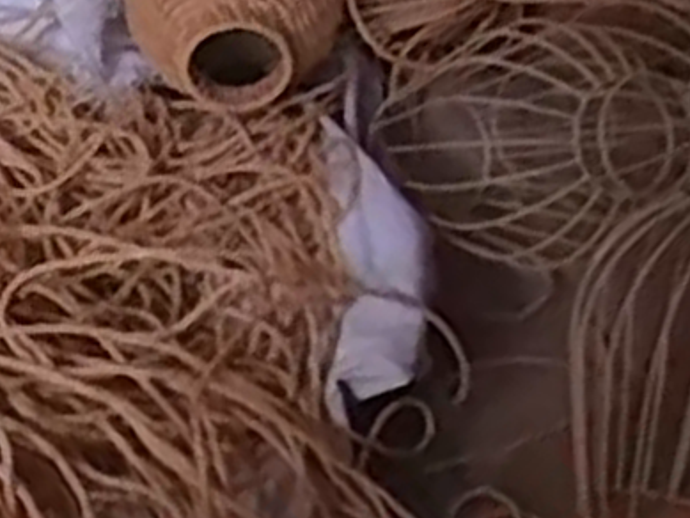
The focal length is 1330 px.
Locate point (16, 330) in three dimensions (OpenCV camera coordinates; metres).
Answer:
(-0.224, 0.050, 0.898)

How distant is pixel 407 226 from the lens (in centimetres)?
100.8

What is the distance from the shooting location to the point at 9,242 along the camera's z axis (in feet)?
3.262

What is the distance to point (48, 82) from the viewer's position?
1.111m

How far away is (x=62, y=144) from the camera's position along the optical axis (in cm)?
108.0

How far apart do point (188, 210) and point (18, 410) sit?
0.782ft

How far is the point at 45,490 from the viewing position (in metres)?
0.857

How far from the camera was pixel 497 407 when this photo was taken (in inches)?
42.00

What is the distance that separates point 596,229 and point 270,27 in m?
0.300

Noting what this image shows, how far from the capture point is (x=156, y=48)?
3.565 feet

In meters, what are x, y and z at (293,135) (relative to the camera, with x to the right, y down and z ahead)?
(-0.042, -0.102, 1.097)

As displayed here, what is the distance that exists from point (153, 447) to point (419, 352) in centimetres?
20.4

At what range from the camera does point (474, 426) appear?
1.070m

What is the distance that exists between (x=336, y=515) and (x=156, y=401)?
138 mm

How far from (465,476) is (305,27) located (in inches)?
14.55

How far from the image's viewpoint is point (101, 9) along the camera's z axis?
3.622 feet

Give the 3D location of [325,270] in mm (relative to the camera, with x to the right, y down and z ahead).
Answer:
(-15, 8, 1006)

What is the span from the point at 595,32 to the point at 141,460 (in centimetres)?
46.3
